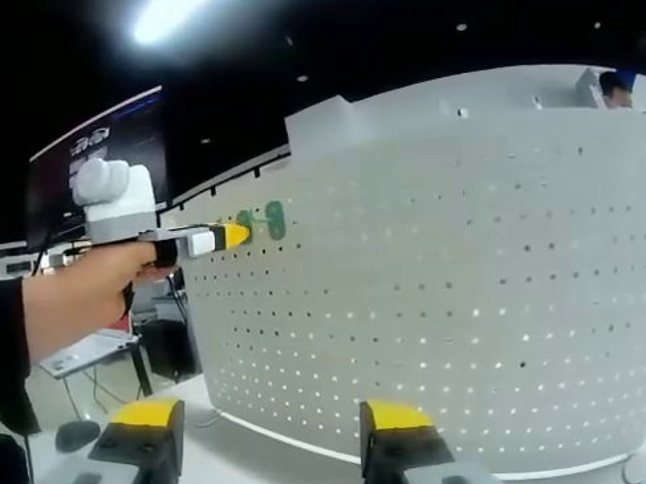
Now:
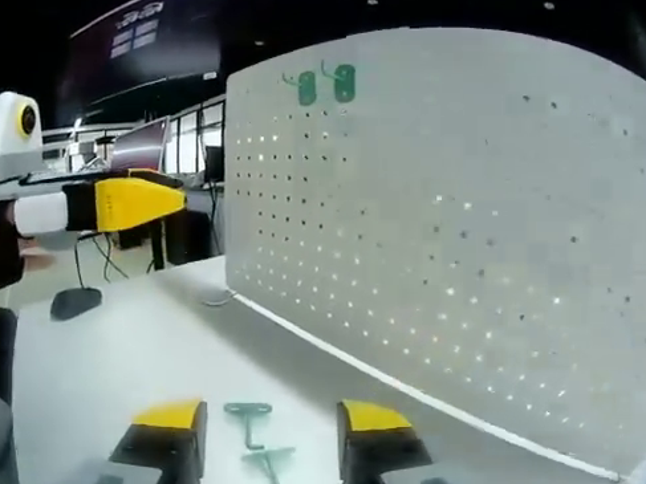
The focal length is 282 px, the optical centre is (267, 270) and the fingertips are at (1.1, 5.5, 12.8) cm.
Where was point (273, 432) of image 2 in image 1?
out of view
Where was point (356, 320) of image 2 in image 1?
[344, 410]
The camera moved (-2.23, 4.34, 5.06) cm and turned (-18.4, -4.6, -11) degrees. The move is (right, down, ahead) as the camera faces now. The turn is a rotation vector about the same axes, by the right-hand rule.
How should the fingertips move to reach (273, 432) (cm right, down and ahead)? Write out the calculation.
Match in image 1: out of view, so can't triangulate
Estimated depth ~ 22.3 cm
Right of the camera ~ 0.5 cm
Down from the camera ~ 14.5 cm
From the fingertips = (right, down, depth) - fingertips = (0.5, 14.5, 22.3) - (1.1, 5.5, 12.8) = (-0.6, 9.0, 9.5) cm
Would closing now pinch that exact spot? no
